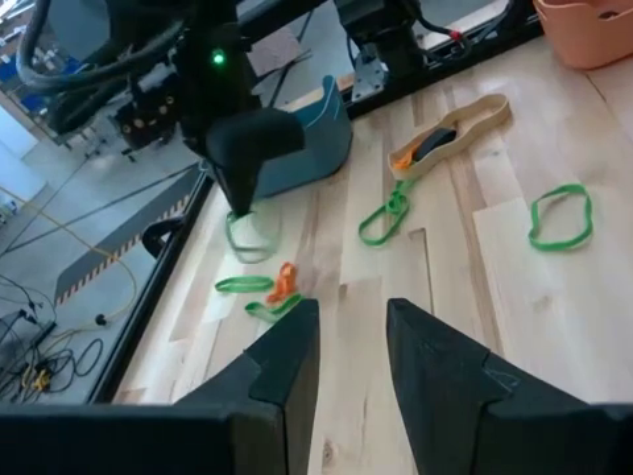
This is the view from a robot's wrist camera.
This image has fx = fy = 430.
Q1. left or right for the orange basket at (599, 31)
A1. Right

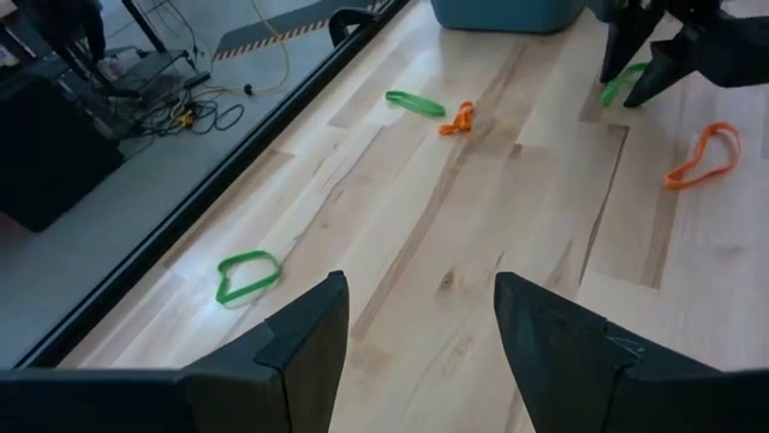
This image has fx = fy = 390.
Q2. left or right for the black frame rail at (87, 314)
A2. Left

